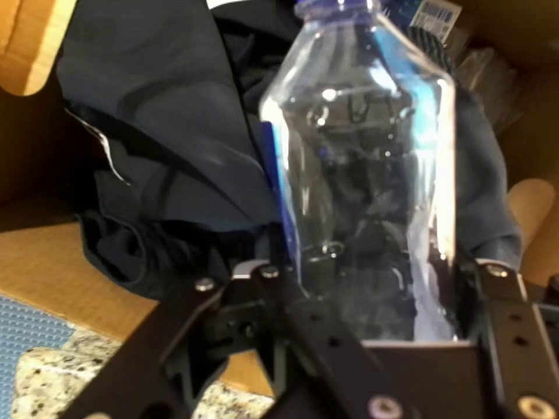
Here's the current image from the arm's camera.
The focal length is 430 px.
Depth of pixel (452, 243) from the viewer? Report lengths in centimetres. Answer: 12.8 centimetres
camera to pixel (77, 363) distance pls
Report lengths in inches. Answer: 17.9 inches
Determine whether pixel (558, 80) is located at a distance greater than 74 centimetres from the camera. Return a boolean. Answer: False
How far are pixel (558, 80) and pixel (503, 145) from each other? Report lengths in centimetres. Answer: 6.7 centimetres
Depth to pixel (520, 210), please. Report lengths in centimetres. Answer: 32.0 centimetres
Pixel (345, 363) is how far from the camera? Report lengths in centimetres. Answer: 8.1 centimetres
